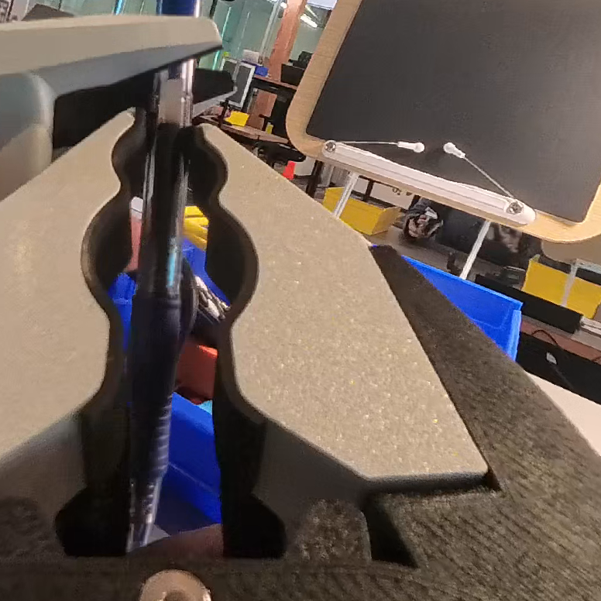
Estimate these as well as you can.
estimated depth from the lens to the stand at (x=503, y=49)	65.4 centimetres
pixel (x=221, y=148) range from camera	11.5 centimetres
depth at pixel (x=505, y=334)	44.1 centimetres
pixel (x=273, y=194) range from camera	10.6 centimetres
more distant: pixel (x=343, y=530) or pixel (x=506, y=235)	pixel (x=506, y=235)
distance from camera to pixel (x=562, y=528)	7.2 centimetres
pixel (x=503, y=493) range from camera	7.4 centimetres
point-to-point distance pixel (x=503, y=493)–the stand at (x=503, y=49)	67.0 centimetres
